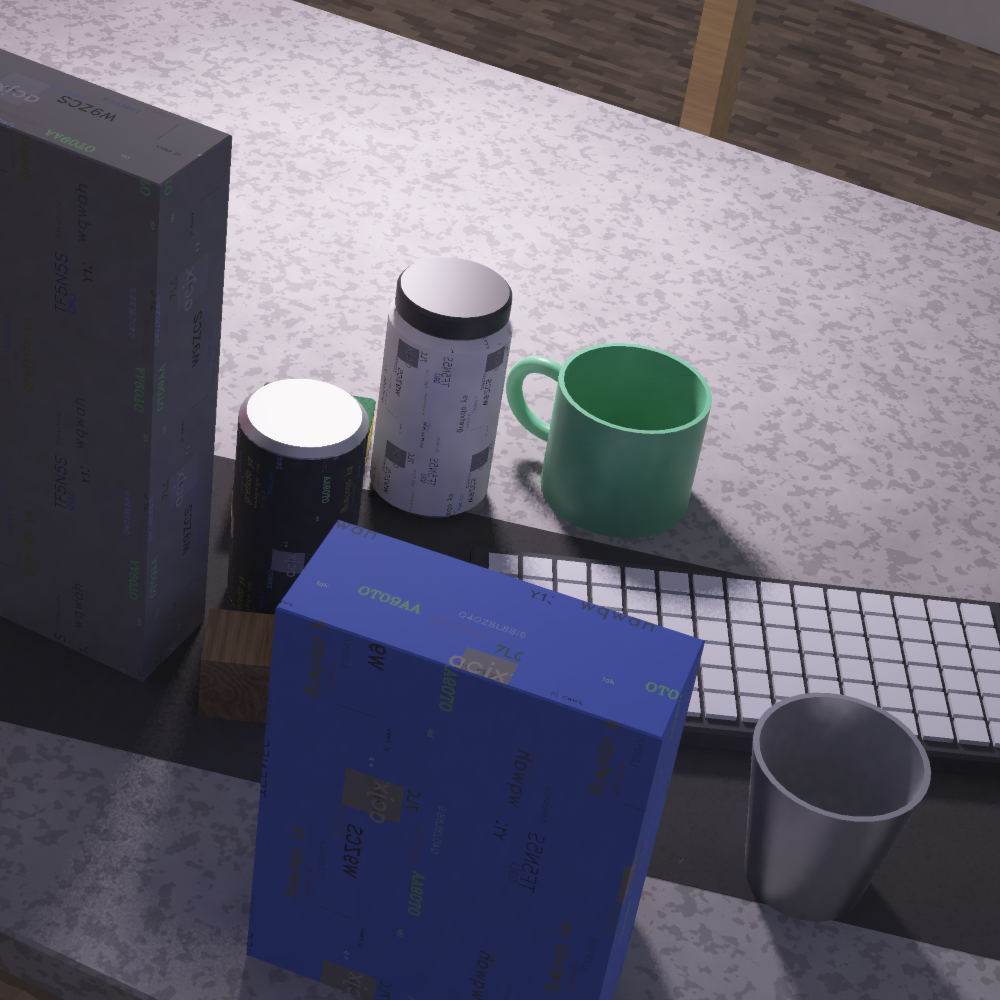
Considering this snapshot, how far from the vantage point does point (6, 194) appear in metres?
0.948

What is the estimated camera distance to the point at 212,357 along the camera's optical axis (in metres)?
1.013

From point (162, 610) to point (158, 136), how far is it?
254 millimetres

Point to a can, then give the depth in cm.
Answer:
(291, 484), 106.2 cm

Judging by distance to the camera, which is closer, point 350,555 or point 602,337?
point 350,555

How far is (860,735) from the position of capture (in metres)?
1.022

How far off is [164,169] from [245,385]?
15.25 inches

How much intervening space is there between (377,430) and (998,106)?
8.683 ft

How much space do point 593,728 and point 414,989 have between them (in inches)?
7.48

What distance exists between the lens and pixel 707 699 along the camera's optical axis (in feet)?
3.613

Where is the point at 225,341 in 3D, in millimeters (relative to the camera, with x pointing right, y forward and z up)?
(-171, 1330, 99)

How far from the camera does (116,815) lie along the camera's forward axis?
1010mm

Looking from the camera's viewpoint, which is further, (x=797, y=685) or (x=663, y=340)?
(x=663, y=340)

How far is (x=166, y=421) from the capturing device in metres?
0.994

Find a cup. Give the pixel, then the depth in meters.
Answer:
[833, 776], 1.037 meters

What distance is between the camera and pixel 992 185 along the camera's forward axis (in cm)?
338.0

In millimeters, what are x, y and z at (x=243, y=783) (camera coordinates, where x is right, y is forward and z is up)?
(-125, 1037, -138)

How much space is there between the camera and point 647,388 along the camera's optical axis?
126.2 cm

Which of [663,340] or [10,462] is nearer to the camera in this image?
[10,462]
